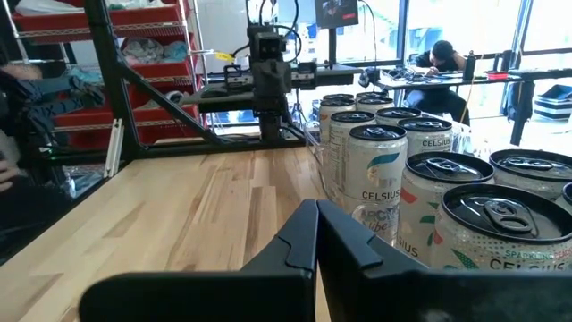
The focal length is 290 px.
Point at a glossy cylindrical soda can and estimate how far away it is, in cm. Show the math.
Position in the image: (390, 115)
Edges: (376, 116), (419, 116)
Apparent size = 419 - 376 = 43 px
Actual size ≈ 4.9 cm
Distance from the camera = focal length · actual size / apparent size = 290 · 4.9 / 43 = 33.0 cm
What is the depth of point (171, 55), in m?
2.556
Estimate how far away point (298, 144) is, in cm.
76.5
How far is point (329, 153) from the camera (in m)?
0.368
